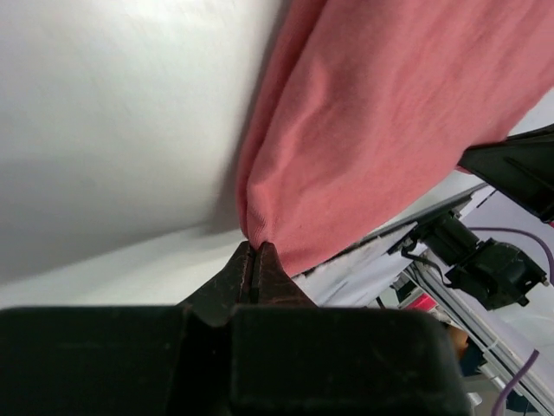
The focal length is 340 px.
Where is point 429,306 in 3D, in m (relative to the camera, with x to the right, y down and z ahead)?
(0.759, 0.452, 1.608)

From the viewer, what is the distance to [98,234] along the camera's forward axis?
0.117 meters

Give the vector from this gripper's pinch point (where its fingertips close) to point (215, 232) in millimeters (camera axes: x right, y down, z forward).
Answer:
(-21, -7, 13)

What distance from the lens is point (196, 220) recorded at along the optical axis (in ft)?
0.479

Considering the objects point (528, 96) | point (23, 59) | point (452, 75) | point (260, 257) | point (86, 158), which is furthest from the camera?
point (528, 96)

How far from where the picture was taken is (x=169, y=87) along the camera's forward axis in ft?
0.297

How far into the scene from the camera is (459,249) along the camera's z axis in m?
0.495

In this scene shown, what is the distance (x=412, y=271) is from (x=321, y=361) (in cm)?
93.6

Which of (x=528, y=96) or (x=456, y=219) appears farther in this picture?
(x=456, y=219)

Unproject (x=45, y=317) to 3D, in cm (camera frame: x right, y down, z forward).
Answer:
(-2.3, 1.1, 3.4)

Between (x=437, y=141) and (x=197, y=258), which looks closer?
(x=197, y=258)

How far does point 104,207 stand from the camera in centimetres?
10.9

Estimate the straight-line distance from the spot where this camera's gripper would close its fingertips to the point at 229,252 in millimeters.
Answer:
44

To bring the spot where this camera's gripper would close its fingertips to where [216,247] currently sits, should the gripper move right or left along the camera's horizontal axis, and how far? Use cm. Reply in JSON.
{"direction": "left", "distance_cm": 2.2}

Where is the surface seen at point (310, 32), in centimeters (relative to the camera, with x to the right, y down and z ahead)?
(1.2, -5.4, 10.2)

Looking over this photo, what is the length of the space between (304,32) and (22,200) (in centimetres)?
9.2

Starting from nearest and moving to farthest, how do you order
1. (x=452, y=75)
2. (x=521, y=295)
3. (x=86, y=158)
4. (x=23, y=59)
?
(x=23, y=59) < (x=86, y=158) < (x=452, y=75) < (x=521, y=295)

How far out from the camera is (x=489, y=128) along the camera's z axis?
0.868ft

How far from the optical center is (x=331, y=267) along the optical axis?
1.144 ft

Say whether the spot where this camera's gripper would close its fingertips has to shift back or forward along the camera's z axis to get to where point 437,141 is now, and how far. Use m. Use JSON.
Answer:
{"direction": "forward", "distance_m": 0.070}

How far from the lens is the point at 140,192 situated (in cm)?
11.4

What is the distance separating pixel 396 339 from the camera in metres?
0.032

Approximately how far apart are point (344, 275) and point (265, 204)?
33.9 centimetres

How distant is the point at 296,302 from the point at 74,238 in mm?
78

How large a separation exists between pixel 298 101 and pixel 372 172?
91mm

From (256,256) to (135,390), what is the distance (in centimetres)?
9.5
